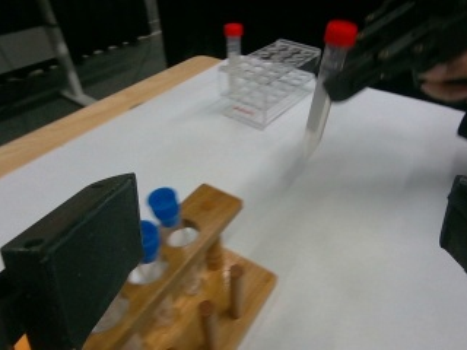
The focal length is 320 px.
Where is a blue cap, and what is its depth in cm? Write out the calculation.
Pixel: (164, 201)
Edge pixels: (158, 190), (175, 224)
Apparent size = √((175 - 158)² + (224 - 190)²) = 38 px
Real size ≈ 2.1 cm
Distance from the camera = focal length · real size / apparent size = 320 · 2.1 / 38 = 17.7 cm
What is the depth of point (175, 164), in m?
0.387
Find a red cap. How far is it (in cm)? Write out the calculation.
Pixel: (342, 29)
Edge pixels: (326, 33), (356, 33)
Apparent size = 356 - 326 = 30 px
Real size ≈ 2.1 cm
Distance from the camera = focal length · real size / apparent size = 320 · 2.1 / 30 = 22.4 cm
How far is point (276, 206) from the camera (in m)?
0.339
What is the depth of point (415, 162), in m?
0.404
